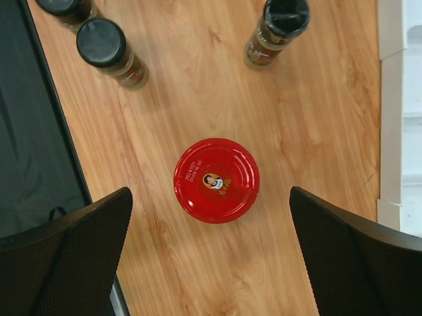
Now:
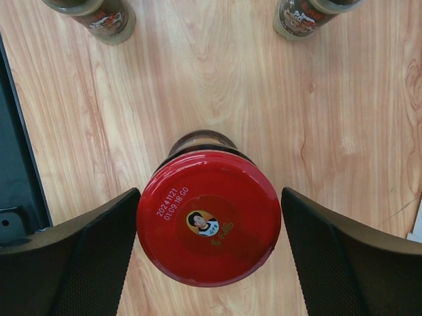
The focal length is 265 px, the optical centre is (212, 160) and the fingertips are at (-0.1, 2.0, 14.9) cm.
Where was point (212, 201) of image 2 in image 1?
[217, 167]
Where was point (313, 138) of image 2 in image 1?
[288, 136]
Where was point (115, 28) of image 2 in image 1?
[137, 79]
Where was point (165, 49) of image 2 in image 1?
[171, 88]
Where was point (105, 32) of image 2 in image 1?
[130, 82]
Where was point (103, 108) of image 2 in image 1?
[132, 135]
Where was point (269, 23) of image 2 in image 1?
[241, 60]
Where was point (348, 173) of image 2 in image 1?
[320, 158]
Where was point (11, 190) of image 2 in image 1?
[70, 205]
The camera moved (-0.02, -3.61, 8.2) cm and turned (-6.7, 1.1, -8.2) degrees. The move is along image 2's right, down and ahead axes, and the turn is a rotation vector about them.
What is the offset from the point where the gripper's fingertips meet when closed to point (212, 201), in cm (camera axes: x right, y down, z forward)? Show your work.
Same point in image 1: (217, 167)
Lens distortion: small
With the camera's turn undone = (217, 167) rotated by (6.7, -1.1, 8.2) degrees = (213, 136)
Disparity in y = 136 - 201 = -65 px
Pixels from centre = 136 - 160 = -24 px
Depth = (focal length * move down - pixels from centre * move ahead) / disparity = (265 * (-3.61) - (-24) * 8.2) / (-65) = (-956.65 - (-196.8)) / (-65) = -759.85 / (-65) = 11.7 cm
Right of the camera = (x - centre x) * depth / focal length = (212 - 212) * 11.7 / 265 = 0.0 cm
Down from the camera = (y - centre y) * depth / focal length = (201 - 160) * 11.7 / 265 = 1.8 cm
From the fingertips = (right, down, depth) - fingertips = (0.0, 1.8, 11.7) - (-0.1, 2.0, 14.9) = (0.1, -0.2, -3.2) cm
If I closed now, would that point be between the fingertips? no
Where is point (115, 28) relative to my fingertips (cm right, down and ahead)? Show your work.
Same point in image 1: (137, 79)
Lens distortion: small
With the camera's turn undone = (137, 79) rotated by (6.7, -1.1, 8.2) degrees = (143, 32)
Disparity in x = 143 - 115 = 28 px
Pixels from centre = 143 - 212 = -69 px
Depth = (focal length * move right - pixels from centre * move ahead) / disparity = (265 * (-0.02) - (-69) * 8.2) / 28 = (-5.3 - (-565.8)) / 28 = 560.5 / 28 = 20.0 cm
Right of the camera ≈ -7.5 cm
Down from the camera ≈ -10.1 cm
From the fingertips = (right, down, depth) - fingertips = (-7.5, -10.1, 20.0) - (-0.1, 2.0, 14.9) = (-7.4, -12.1, 5.1) cm
If I closed now, would that point be between the fingertips? no
